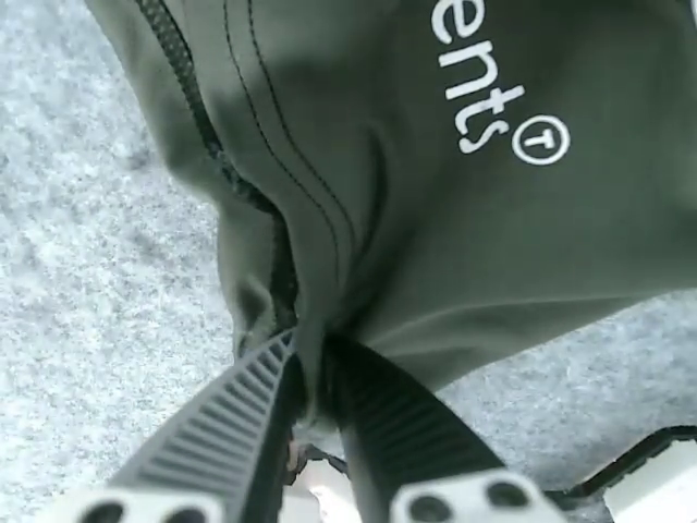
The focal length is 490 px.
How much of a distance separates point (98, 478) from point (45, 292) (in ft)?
0.402

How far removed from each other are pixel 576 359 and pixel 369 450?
0.470 ft

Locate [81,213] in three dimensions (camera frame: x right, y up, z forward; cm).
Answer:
(-8.9, 1.7, 16.5)

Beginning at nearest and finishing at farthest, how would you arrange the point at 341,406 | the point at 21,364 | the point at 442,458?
the point at 442,458
the point at 341,406
the point at 21,364

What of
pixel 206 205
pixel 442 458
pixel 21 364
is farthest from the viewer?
pixel 21 364

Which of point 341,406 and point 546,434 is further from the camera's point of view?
point 546,434

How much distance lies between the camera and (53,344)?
0.649 ft

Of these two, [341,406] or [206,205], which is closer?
[341,406]

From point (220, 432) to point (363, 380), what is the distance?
33 millimetres

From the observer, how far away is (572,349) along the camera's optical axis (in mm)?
198

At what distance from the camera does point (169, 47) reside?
120 millimetres

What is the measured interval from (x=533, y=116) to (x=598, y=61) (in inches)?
0.79

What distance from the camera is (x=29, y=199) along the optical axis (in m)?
0.163

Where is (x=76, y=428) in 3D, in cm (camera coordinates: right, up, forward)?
(-12.5, -7.6, 22.8)

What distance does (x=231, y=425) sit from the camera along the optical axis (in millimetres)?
93

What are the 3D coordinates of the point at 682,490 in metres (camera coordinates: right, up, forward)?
(0.153, -0.104, 0.223)

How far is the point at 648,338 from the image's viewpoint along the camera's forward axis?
0.192 meters

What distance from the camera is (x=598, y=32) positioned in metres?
0.124

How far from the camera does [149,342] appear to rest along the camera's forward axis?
7.69 inches

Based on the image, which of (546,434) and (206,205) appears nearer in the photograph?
(206,205)

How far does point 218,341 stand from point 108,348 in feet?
0.146

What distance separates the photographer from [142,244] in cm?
17.1

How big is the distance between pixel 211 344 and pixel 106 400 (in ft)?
0.199
